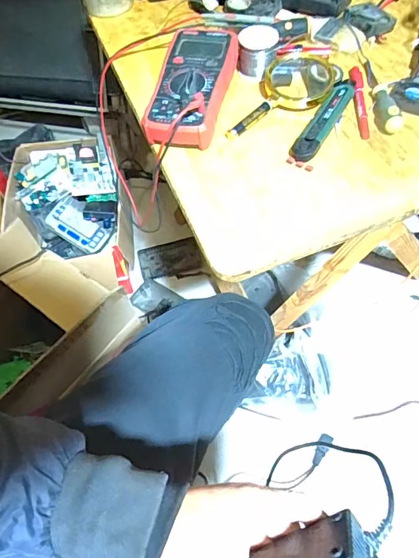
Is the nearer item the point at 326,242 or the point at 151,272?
the point at 326,242

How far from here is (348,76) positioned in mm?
568

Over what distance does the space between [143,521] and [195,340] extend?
0.257 meters

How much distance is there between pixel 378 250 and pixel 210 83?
0.688 metres

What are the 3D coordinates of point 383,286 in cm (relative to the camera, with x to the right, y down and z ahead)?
(42.3, 1.9, 101.6)

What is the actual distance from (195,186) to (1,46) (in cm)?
92.4

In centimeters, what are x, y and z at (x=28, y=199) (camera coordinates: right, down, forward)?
(-44.2, -19.5, 101.7)

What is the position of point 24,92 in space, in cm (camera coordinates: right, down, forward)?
(-48.7, -49.3, 110.0)

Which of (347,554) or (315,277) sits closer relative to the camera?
(347,554)

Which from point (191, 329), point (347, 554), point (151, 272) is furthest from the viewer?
point (151, 272)

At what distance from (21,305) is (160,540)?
0.608 meters

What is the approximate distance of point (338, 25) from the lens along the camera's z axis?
62.7cm

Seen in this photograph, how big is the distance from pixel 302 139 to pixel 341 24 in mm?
258

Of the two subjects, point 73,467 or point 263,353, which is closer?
point 73,467

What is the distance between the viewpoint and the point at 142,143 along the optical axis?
3.862 feet

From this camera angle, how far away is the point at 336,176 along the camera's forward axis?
49.2 cm

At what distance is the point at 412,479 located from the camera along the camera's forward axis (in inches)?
32.03

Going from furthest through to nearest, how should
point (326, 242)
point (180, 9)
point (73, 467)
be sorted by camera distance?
point (180, 9), point (326, 242), point (73, 467)

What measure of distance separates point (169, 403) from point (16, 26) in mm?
1051

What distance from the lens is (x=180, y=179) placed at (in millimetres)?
512

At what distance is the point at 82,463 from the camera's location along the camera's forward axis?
0.303m

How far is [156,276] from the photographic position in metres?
1.072

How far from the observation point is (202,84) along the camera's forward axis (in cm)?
52.8
